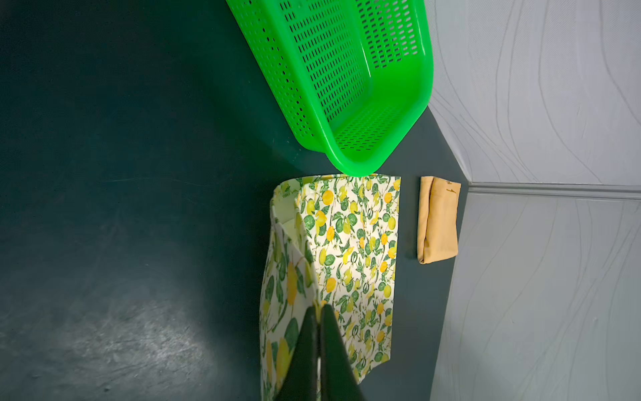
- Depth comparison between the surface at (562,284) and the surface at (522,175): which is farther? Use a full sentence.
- In terms of distance to the camera, between the surface at (562,284) and the surface at (522,175) the larger belongs to the surface at (522,175).
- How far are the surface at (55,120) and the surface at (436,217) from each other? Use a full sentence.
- The Euclidean distance from the surface at (55,120) to the surface at (436,217) measures 62.1 cm.
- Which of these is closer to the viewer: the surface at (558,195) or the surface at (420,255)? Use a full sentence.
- Comparing how far the surface at (558,195) and the surface at (420,255) are from the camera, the nearer is the surface at (420,255).
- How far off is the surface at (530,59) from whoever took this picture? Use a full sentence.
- The picture puts the surface at (530,59) at a depth of 42.0 cm.
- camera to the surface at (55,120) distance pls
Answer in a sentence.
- The camera's distance to the surface at (55,120) comes out to 16.3 cm.
